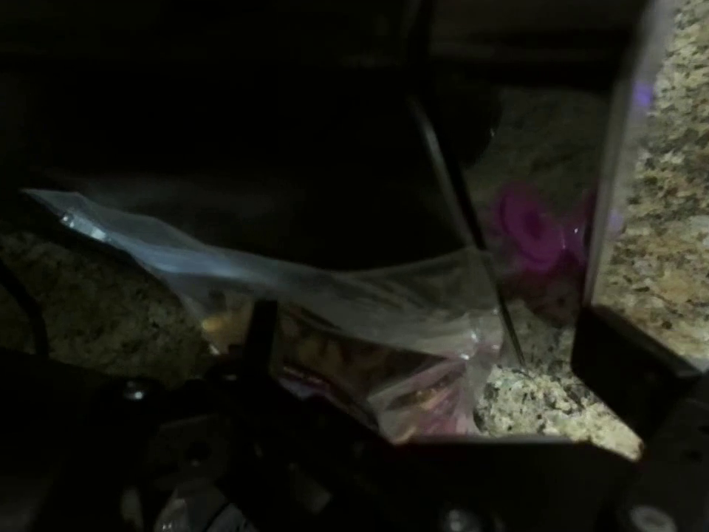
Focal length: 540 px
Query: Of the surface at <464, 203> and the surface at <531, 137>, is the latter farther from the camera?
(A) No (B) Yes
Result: A
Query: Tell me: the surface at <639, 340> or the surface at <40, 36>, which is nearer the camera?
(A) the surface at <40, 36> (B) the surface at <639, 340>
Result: A
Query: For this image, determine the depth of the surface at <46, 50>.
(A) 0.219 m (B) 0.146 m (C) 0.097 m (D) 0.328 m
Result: C
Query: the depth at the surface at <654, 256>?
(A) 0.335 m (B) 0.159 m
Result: A
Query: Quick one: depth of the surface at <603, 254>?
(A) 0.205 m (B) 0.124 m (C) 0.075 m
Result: B
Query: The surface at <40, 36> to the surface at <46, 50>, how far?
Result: 0.004 m.
